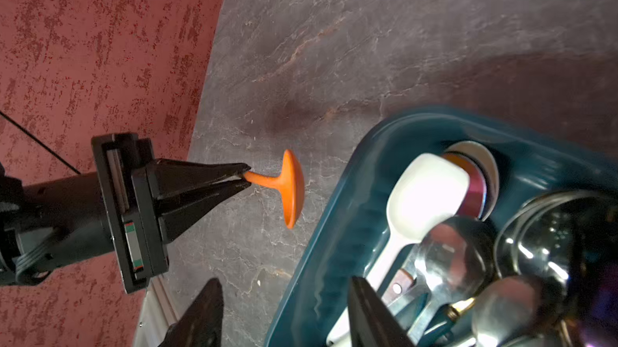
the white utensil handle at [395, 243] L/R of the jaws: right
forward gap from the jaw tips along the gripper's axis to the white utensil handle at [395, 243] (m): 0.084
fingertips to the orange plastic spoon at [290, 182] (m): 0.072
